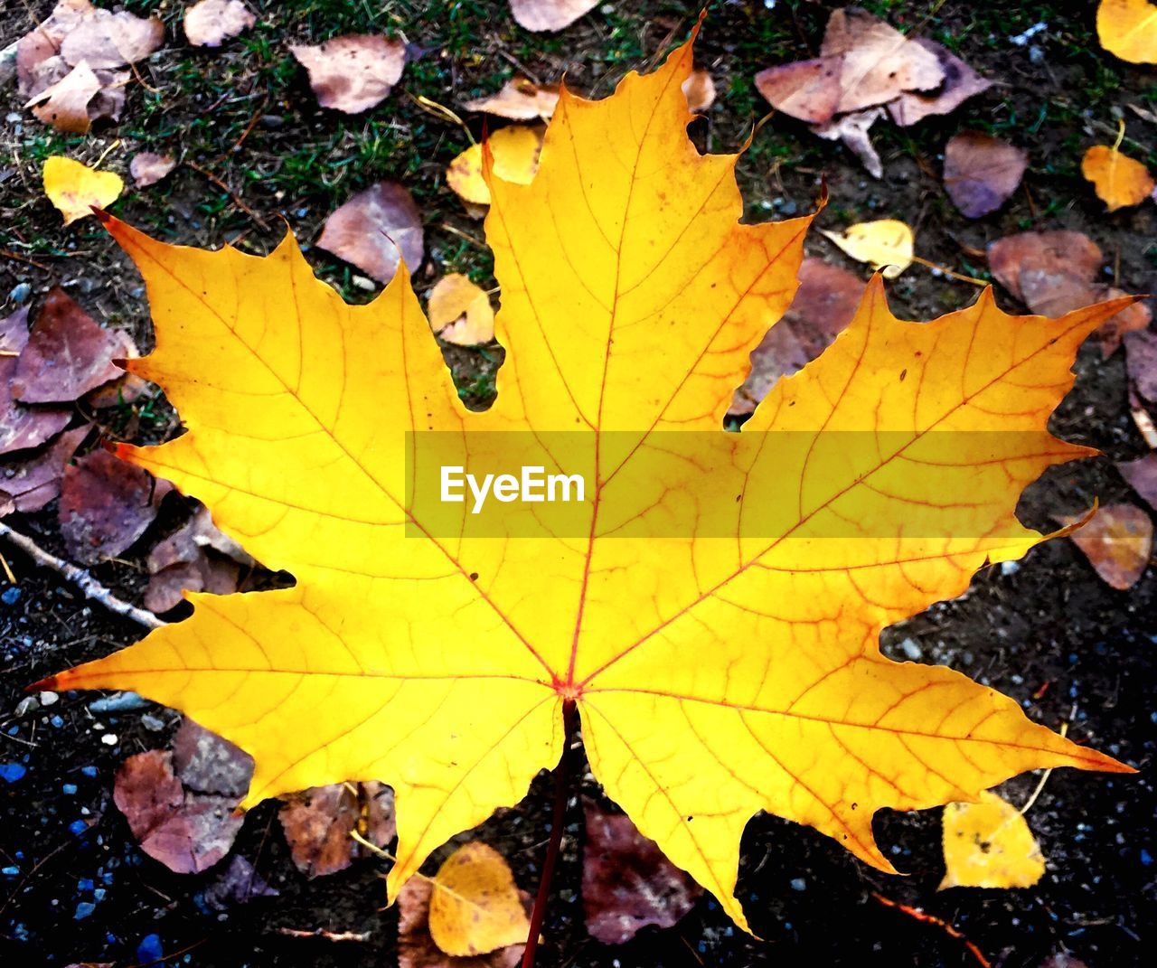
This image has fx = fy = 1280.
Please tell me the depth of the dry stick located at (325, 935) as seen from the camera. 18.4 inches.
Estimate the distance between the camera and the surface at (465, 170). 22.1 inches.
what's the real distance the dry stick located at (325, 935) to the surface at (1147, 44) 20.9 inches.
Please tell me whether the surface at (643, 427) or the surface at (1147, 44) is farther from the camera. The surface at (1147, 44).
I'd like the distance from the camera to the surface at (264, 5). 23.0 inches.
What's the spatial distance between the surface at (264, 5) and the surface at (643, 427)? 13.5 inches.
